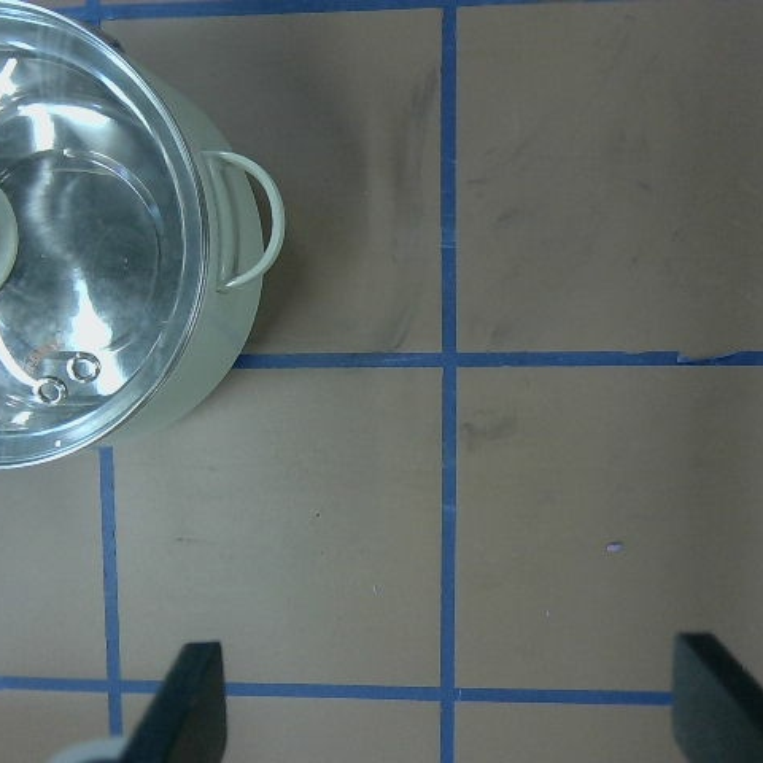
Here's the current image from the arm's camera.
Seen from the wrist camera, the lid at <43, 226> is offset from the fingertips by 20.4 cm left.
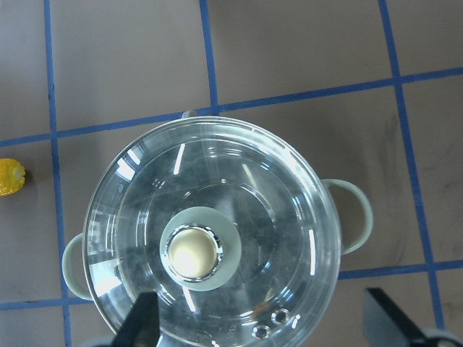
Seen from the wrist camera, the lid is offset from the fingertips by 3.3 cm left.
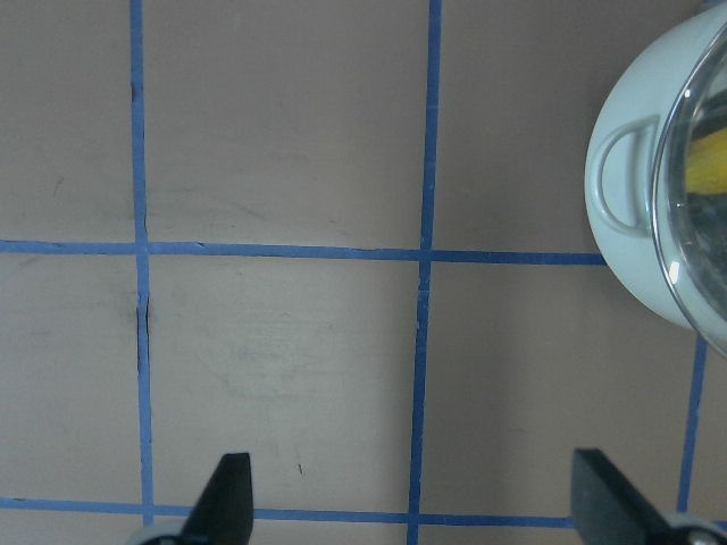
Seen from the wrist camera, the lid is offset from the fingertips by 17.9 cm right.
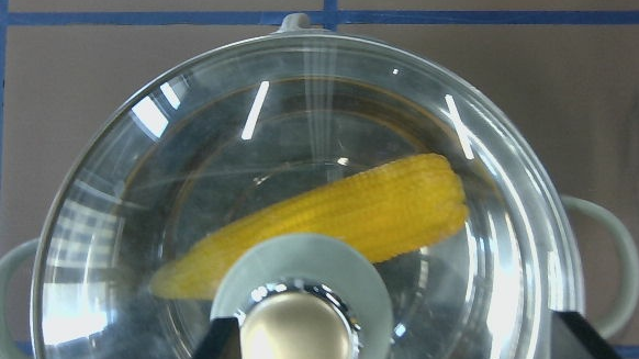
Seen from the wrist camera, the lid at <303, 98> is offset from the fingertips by 3.9 cm left.
